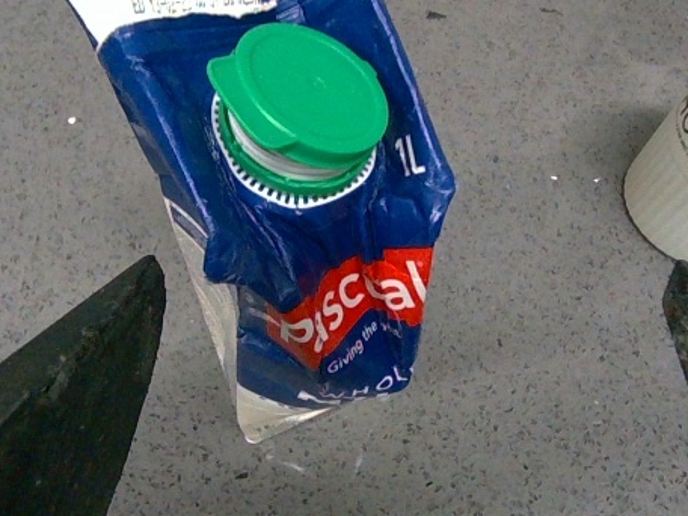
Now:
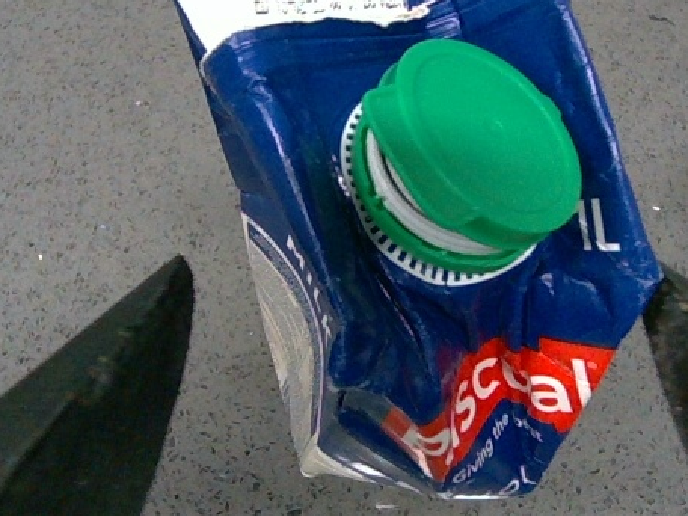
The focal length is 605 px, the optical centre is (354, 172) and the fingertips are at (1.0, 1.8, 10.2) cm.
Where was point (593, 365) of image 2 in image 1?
[420, 264]
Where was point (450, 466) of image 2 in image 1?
[321, 356]
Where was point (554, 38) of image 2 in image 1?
[369, 18]
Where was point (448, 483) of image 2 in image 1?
[324, 373]
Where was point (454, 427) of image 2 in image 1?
[322, 324]
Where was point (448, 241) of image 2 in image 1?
[290, 171]
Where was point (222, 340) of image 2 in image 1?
[166, 329]
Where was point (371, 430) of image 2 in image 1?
[258, 334]
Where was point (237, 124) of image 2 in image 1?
[125, 96]
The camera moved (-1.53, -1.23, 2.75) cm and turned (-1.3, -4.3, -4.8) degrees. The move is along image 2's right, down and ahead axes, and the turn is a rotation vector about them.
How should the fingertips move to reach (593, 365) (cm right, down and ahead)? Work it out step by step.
In image 1: (420, 264)
Lens distortion: small
Without the rotation = (420, 264) rotated by (1.3, 4.3, 4.8) degrees = (459, 258)
Disparity in x = 459 - 593 = -134 px
Pixels from centre = 459 - 354 = 105 px
Depth = (focal length · move right - pixels from centre · move ahead) / disparity = (605 · (-1.53) - 105 · 2.75) / (-134) = (-925.65 - 288.75) / (-134) = -1214.4 / (-134) = 9.1 cm
Right of the camera = (x - centre x) · depth / focal length = (593 - 354) · 9.1 / 605 = 3.6 cm
Down from the camera = (y - centre y) · depth / focal length = (365 - 172) · 9.1 / 605 = 2.9 cm
Offset = (right, down, depth) - fingertips = (3.6, 2.9, 9.1) - (1.0, 1.8, 10.2) = (2.6, 1.1, -1.1) cm
Is that point where the fingertips would close? maybe
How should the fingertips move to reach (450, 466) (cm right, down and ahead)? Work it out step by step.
In image 1: (321, 356)
Lens distortion: small
Without the rotation = (321, 356) rotated by (1.3, 4.3, 4.8) degrees = (352, 339)
Disparity in y = 339 - 466 = -127 px
Pixels from centre = 339 - 172 = 167 px
Depth = (focal length · move down - pixels from centre · move ahead) / disparity = (605 · (-1.23) - 167 · 2.75) / (-127) = (-744.15 - 459.25) / (-127) = -1203.4 / (-127) = 9.5 cm
Right of the camera = (x - centre x) · depth / focal length = (450 - 354) · 9.5 / 605 = 1.5 cm
Down from the camera = (y - centre y) · depth / focal length = (466 - 172) · 9.5 / 605 = 4.6 cm
Offset = (right, down, depth) - fingertips = (1.5, 4.6, 9.5) - (1.0, 1.8, 10.2) = (0.5, 2.8, -0.7) cm
Is that point where the fingertips would close? no
